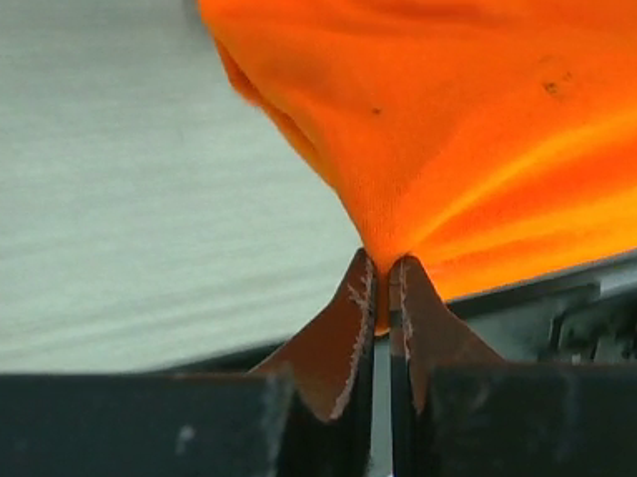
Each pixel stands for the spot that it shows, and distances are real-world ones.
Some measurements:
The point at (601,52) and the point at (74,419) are 0.20 metres apart.
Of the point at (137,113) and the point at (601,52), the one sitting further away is the point at (137,113).
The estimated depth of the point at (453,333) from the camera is 0.10 metres.
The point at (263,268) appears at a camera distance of 0.34 metres.
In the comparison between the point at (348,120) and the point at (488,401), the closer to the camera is the point at (488,401).
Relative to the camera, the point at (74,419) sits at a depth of 0.04 metres.
